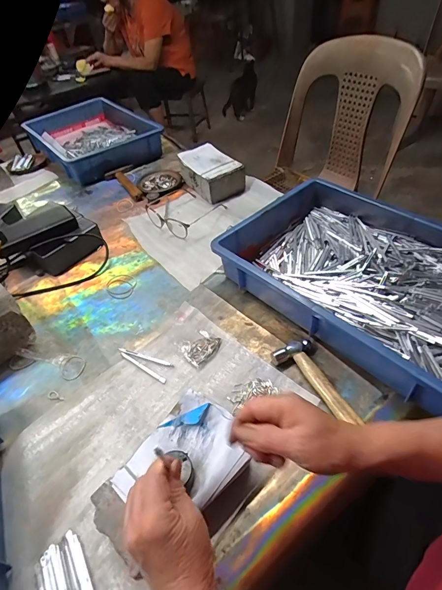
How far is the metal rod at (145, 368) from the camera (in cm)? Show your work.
Endpoints: (120, 353), (165, 382)
True size ≈ 8.0 cm
Apparent size = √((165 - 120)² + (382 - 353)²) = 54 px
Focal length ≈ 350 px
Distance = focal length · true size / apparent size = 350 · 8.0 / 54 = 51.9 cm
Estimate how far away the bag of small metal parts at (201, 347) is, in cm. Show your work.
Endpoints: (189, 363), (219, 337)
True size ≈ 6.1 cm
Apparent size = √((219 - 189)² + (363 - 337)²) = 40 px
Distance = focal length · true size / apparent size = 350 · 6.1 / 40 = 53.4 cm
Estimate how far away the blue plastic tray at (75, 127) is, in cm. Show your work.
Endpoints: (50, 160), (157, 124)
True size ≈ 33.9 cm
Apparent size = √((157 - 50)² + (160 - 124)²) = 113 px
Distance = focal length · true size / apparent size = 350 · 33.9 / 113 = 105.0 cm
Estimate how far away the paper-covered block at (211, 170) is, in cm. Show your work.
Endpoints: (186, 183), (240, 162)
True size ≈ 14.0 cm
Apparent size = √((240 - 186)² + (183 - 162)²) = 58 px
Distance = focal length · true size / apparent size = 350 · 14.0 / 58 = 84.5 cm
